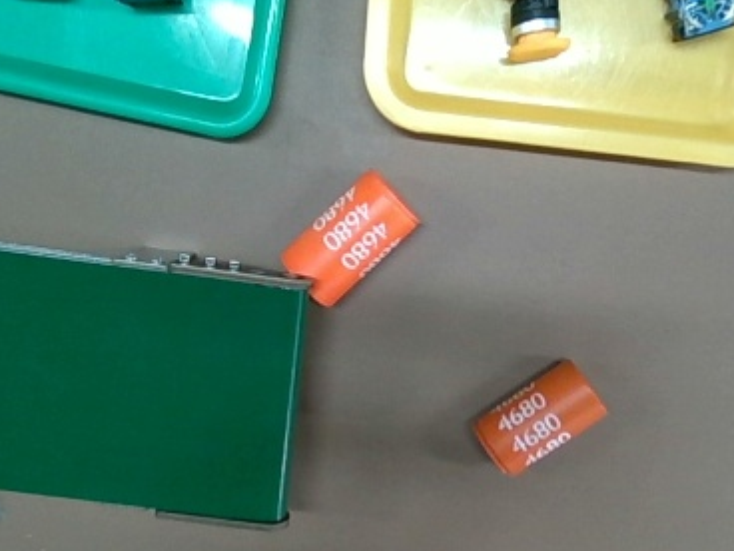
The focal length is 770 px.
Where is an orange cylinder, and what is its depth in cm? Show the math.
Position in the image: (555, 406)
Endpoints: (489, 452), (587, 384)
Size in the image = √((587 - 489)² + (452 - 384)²) = 119 px
True size ≈ 7.9 cm
Depth = focal length · true size / size in the image = 770 · 7.9 / 119 = 51.1 cm
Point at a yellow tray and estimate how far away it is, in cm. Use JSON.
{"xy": [715, 100], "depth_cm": 49.0}
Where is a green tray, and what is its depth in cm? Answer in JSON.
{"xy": [190, 66], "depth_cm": 48.0}
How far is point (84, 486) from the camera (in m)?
0.47
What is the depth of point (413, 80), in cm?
48.2
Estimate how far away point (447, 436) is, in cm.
54.7
